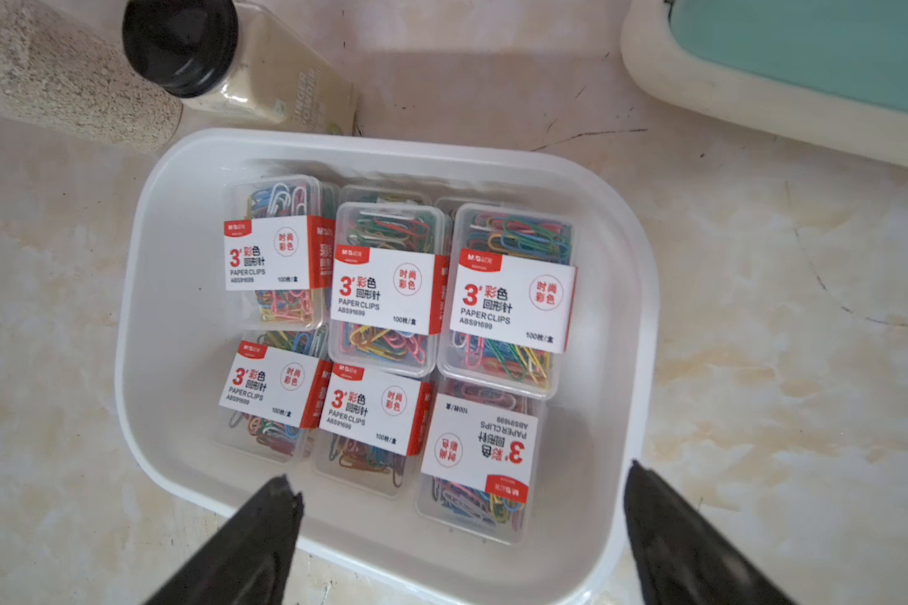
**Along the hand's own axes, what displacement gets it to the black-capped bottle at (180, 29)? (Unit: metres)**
Go 0.109 metres to the left, 0.092 metres up and 0.114 metres forward.

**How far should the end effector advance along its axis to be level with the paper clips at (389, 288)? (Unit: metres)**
Roughly 0.101 metres ahead of the tips.

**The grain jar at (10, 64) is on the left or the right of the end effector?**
Left!

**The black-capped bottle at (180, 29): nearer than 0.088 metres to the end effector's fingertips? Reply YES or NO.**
NO

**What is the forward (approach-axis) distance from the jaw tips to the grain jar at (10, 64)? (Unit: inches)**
That'd be 6.3 inches.

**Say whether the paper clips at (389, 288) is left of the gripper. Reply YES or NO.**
YES

